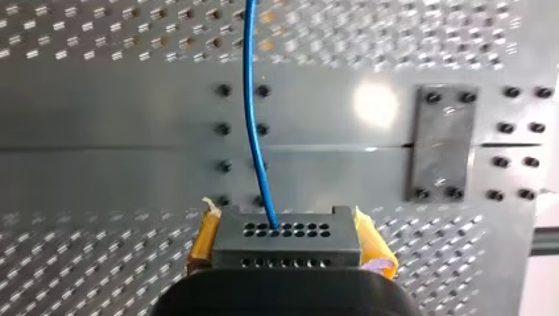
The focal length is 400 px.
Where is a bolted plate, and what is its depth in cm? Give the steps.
Location: (442, 144)
Edges: (434, 200), (448, 85)
Apparent size = √((448 − 434)² + (200 − 85)²) = 116 px
Actual size ≈ 9.8 cm
Distance = focal length × actual size ÷ apparent size = 400 × 9.8 ÷ 116 = 33.8 cm
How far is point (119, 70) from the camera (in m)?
0.301
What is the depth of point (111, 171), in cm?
31.6
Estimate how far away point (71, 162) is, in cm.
31.1
